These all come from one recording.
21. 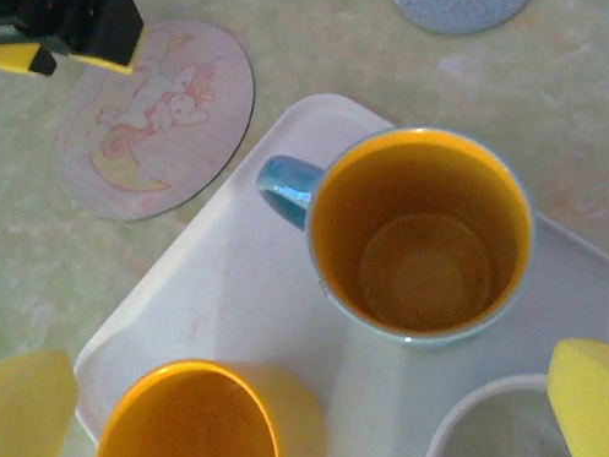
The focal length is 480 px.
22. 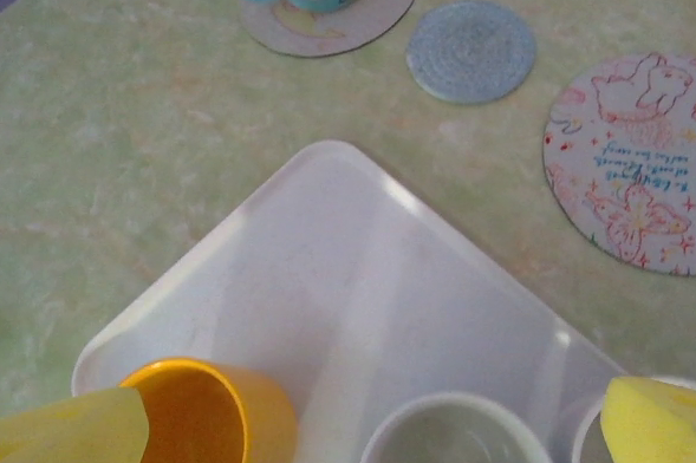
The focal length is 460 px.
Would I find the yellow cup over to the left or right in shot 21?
left
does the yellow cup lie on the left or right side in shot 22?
left
